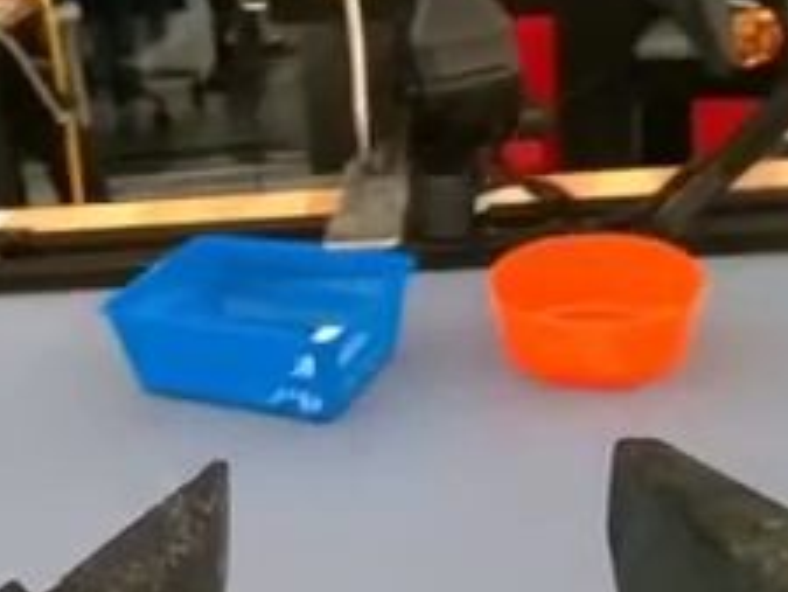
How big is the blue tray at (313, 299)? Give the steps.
True size: about 17.1 cm
Edge pixels: (102, 310), (398, 342)
Size in pixels = sqrt((398 - 102)^2 + (342 - 310)^2) = 298 px
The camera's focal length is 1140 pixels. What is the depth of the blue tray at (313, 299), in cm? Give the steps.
Distance = focal length * true size / size in pixels = 1140 * 17.1 / 298 = 65.4 cm
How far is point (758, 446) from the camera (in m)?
0.554
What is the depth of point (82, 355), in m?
0.717
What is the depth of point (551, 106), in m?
1.087
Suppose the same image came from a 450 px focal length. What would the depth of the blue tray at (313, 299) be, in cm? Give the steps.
Distance = focal length * true size / size in pixels = 450 * 17.1 / 298 = 25.8 cm
